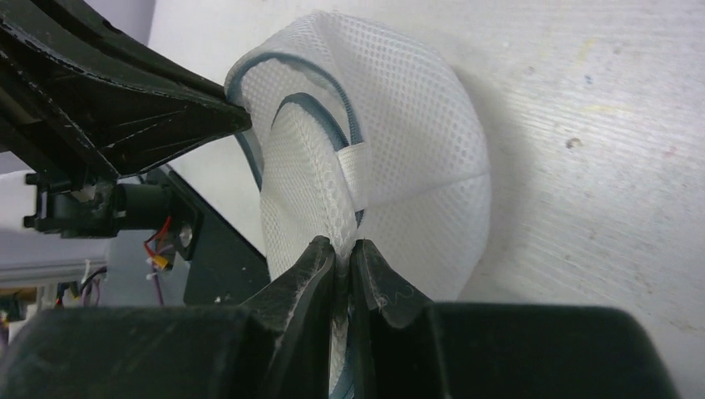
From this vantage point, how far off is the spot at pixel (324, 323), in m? About 0.103 metres
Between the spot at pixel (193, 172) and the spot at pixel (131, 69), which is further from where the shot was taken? The spot at pixel (193, 172)
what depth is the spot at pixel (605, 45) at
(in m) About 0.168 metres
